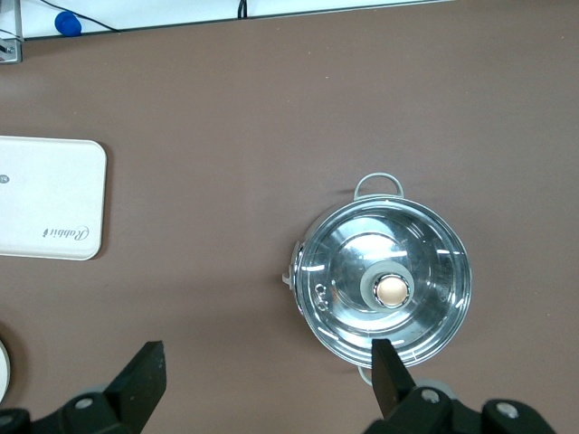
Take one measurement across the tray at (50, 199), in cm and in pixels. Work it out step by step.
Real span ≈ 22.2 cm
Edge pixels: (48, 257), (54, 138)
Span in the image = √((54 − 48)² + (257 − 138)²) = 119 px
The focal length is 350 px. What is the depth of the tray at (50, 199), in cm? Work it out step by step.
Depth = focal length × real span ÷ span in the image = 350 × 22.2 ÷ 119 = 65.3 cm
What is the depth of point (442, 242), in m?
0.494
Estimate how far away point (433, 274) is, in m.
0.527
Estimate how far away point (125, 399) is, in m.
0.114
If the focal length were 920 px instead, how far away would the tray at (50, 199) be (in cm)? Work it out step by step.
Depth = focal length × real span ÷ span in the image = 920 × 22.2 ÷ 119 = 171.6 cm
